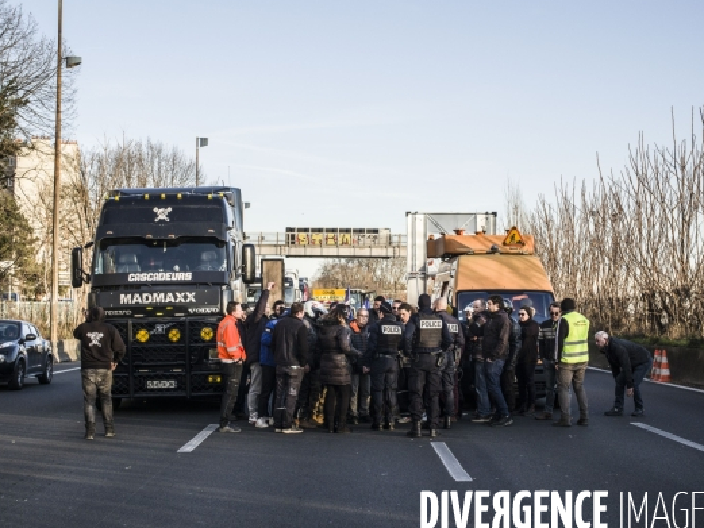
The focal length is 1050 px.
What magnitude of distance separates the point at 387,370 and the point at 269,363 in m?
1.96

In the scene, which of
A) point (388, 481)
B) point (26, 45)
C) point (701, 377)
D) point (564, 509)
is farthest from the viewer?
point (26, 45)

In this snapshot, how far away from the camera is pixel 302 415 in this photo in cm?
1634

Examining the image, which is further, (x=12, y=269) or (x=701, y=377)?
(x=12, y=269)

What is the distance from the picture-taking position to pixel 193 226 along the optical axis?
59.2ft

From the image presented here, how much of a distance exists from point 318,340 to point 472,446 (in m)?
3.13

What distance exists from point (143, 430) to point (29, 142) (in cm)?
2603

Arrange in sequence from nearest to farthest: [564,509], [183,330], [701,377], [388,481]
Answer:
[564,509]
[388,481]
[183,330]
[701,377]

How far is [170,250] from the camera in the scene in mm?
18059

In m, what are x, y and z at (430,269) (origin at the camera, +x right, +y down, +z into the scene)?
(1.89, 0.13, 25.30)

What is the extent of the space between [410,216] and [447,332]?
1242cm

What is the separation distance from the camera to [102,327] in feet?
47.9

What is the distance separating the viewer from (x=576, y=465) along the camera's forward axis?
11.4 metres

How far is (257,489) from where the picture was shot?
9927mm

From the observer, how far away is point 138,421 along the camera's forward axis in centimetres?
1652

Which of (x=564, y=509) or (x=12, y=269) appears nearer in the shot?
(x=564, y=509)

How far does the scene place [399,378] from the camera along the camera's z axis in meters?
16.6

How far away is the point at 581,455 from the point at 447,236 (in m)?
10.8

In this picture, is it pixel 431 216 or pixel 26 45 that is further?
pixel 26 45

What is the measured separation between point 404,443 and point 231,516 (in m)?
5.41

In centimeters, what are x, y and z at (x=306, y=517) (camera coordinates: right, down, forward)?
(-37, 206, 850)

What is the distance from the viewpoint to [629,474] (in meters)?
10.6

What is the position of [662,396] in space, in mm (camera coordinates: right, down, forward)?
(6076, 2589, 20435)
